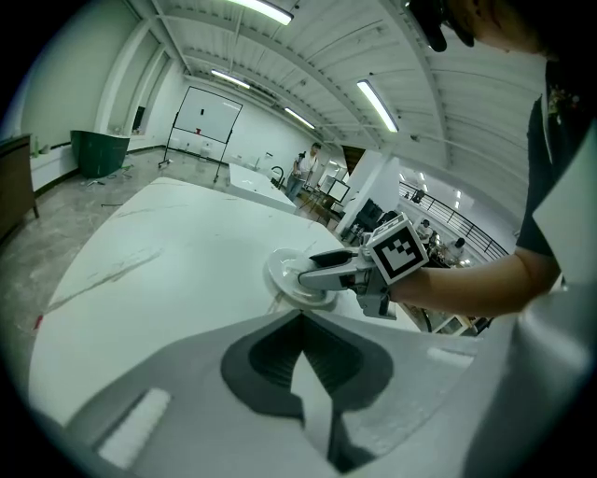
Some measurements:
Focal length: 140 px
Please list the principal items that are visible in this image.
The image shows a white table, a plate, a hand-held gripper with a black-and-white marker, a whiteboard on a stand, ceiling lights and several people.
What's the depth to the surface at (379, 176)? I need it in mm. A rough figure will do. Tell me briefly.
Its depth is about 3268 millimetres.
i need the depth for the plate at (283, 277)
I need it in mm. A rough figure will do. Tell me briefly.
About 248 millimetres from the camera.
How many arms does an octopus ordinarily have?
An octopus ordinarily has eight arms.
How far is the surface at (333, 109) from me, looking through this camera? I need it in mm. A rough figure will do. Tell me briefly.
Maybe 2968 millimetres.
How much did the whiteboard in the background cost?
The cost of the whiteboard cannot be determined from the photograph.
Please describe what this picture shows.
A wide-angle view shows a person's arm beside a gripper device reaching toward a plate on a white tabletop, in a large room with a whiteboard and other people in the background.
